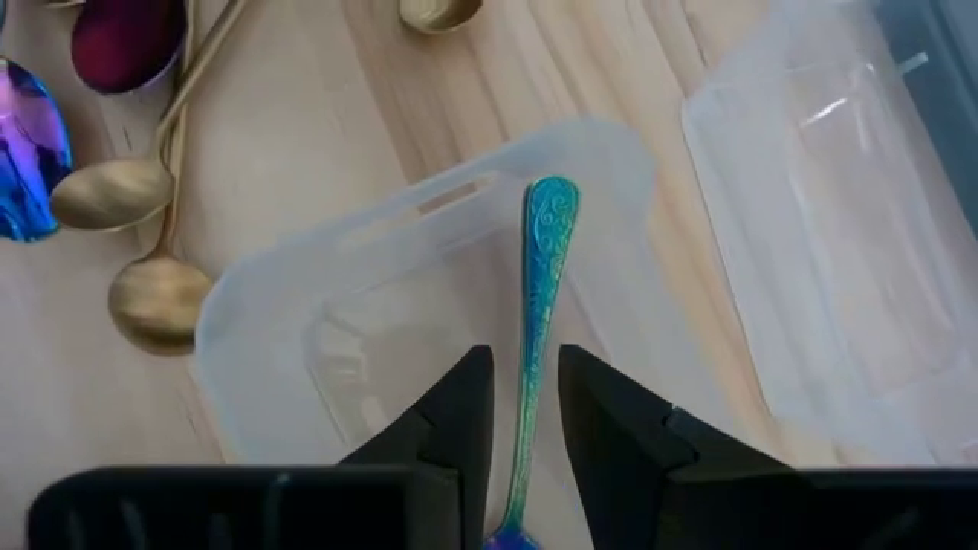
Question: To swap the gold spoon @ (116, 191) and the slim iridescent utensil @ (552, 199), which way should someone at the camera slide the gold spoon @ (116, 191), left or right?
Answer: Right.

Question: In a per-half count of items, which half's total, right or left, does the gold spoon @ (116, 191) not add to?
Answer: Right.

